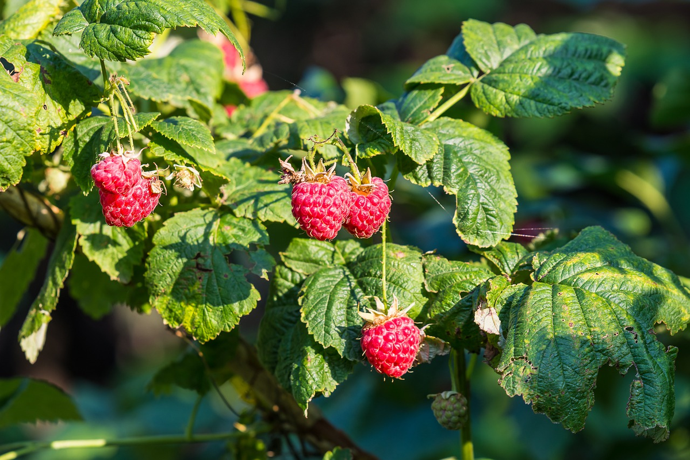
lens-to-red raspberry cluster at column 336, row 200 distance: 30 centimeters
the leaf petiole at column 447, row 104 depth (from camera): 35 centimeters
the red raspberry cluster at column 336, row 200 to the green serrated leaf at column 539, row 69 dist: 10 centimeters
